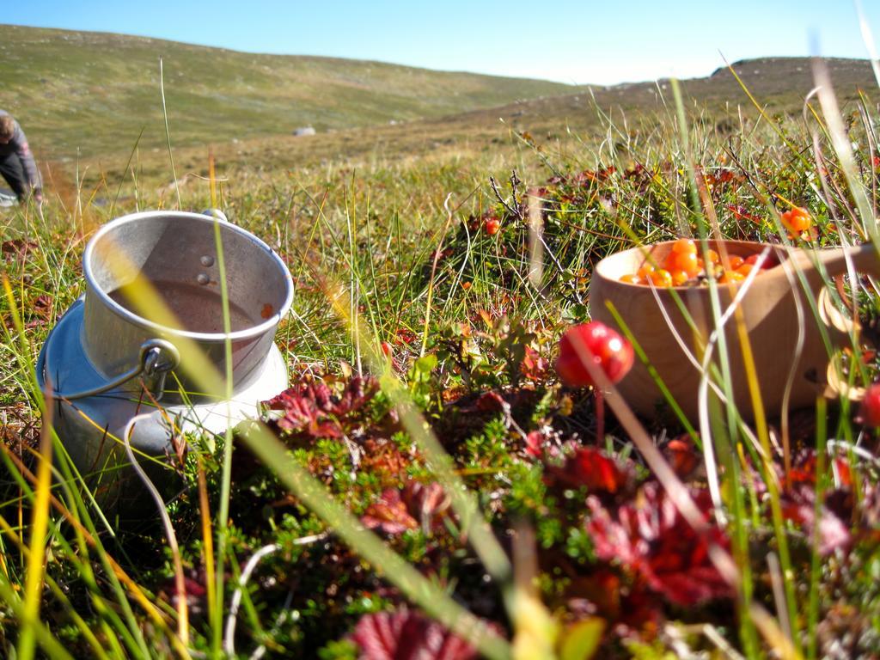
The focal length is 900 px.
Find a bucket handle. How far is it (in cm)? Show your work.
Location: (146, 366)
Edges: (56, 398), (179, 353)
Size in the image = √((179 − 56)² + (398 − 353)²) = 131 px
Real size ≈ 6.9 cm
Distance = focal length × real size / size in the image = 900 × 6.9 / 131 = 47.4 cm
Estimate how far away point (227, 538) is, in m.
0.37
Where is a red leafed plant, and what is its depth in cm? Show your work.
Location: (661, 545)
Edges: (587, 499), (731, 590)
Size in the image = √((731 − 587)² + (590 − 499)²) = 170 px
Real size ≈ 5.9 cm
Distance = focal length × real size / size in the image = 900 × 5.9 / 170 = 31.2 cm
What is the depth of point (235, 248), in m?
0.58
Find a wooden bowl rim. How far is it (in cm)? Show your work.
Location: (666, 244)
Edges: (594, 270), (784, 247)
Size in the image = √((784 − 594)² + (270 − 247)²) = 191 px
Real size ≈ 9.8 cm
Distance = focal length × real size / size in the image = 900 × 9.8 / 191 = 46.2 cm
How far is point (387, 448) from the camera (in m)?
0.42
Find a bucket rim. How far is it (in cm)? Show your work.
Location: (173, 330)
Edges: (82, 253), (292, 303)
Size in the image = √((292 − 82)² + (303 − 253)²) = 216 px
Real size ≈ 11.9 cm
Distance = focal length × real size / size in the image = 900 × 11.9 / 216 = 49.6 cm
